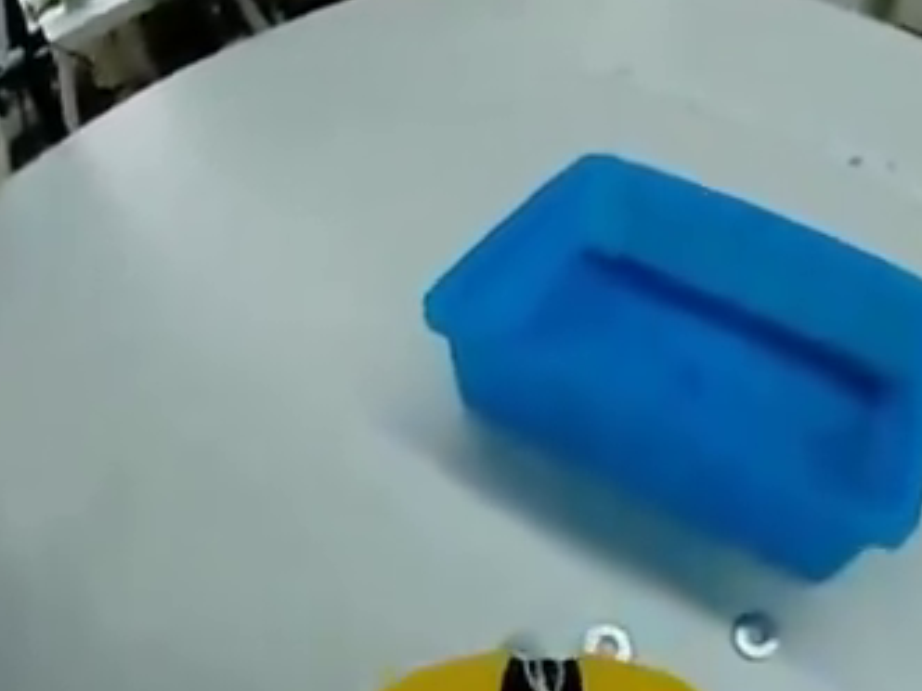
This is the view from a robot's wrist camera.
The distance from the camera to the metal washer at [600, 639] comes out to 17 cm.
